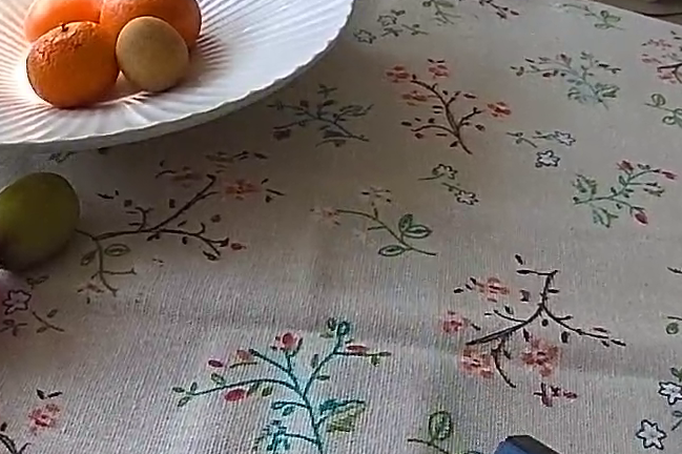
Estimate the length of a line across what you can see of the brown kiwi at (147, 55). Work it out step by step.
Actual size ≈ 2.6 cm
Edges: (119, 70), (183, 38)
Size in pixels = √((183 − 119)² + (70 − 38)²) = 72 px
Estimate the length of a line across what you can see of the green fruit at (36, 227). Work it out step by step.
Actual size ≈ 2.7 cm
Edges: (9, 184), (54, 256)
Size in pixels = √((54 − 9)² + (256 − 184)²) = 85 px
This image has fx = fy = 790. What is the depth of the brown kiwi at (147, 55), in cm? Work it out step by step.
Distance = focal length × actual size ÷ size in pixels = 790 × 2.6 ÷ 72 = 28.5 cm
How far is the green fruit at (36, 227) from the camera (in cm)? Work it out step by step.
Distance = focal length × actual size ÷ size in pixels = 790 × 2.7 ÷ 85 = 25.1 cm
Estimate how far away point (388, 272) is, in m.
0.24
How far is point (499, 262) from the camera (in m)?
0.24
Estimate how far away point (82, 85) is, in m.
0.28
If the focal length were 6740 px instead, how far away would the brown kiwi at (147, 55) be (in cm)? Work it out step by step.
Distance = focal length × actual size ÷ size in pixels = 6740 × 2.6 ÷ 72 = 243.4 cm
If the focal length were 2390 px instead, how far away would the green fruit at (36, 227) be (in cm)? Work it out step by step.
Distance = focal length × actual size ÷ size in pixels = 2390 × 2.7 ÷ 85 = 75.9 cm
